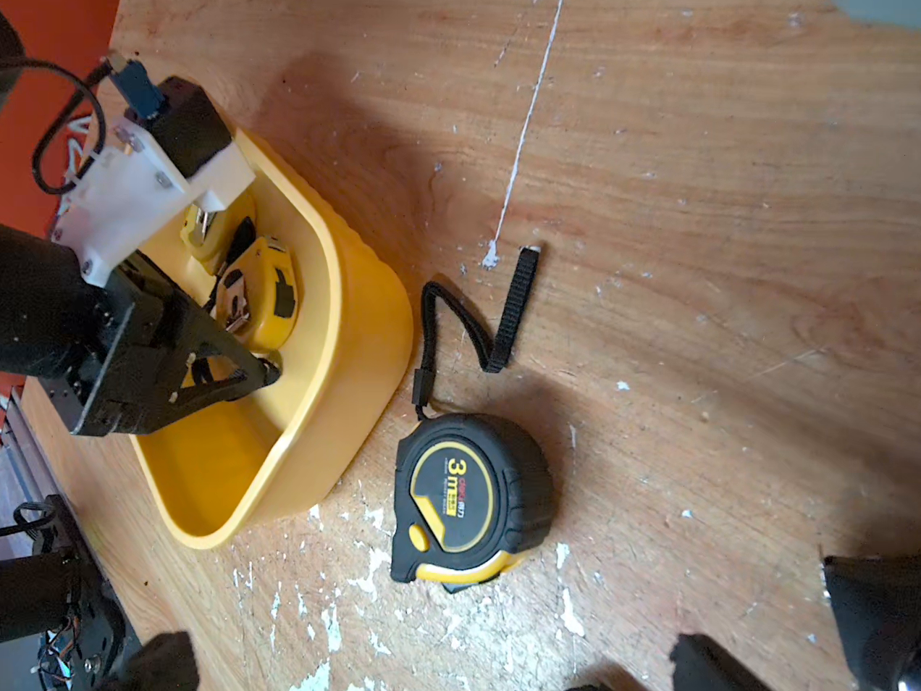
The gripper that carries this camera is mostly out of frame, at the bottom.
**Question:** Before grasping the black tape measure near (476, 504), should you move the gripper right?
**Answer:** yep

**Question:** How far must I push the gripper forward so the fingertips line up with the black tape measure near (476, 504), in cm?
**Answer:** 7.9 cm

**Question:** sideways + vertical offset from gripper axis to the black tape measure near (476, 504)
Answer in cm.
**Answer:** right by 1.2 cm, down by 2.7 cm

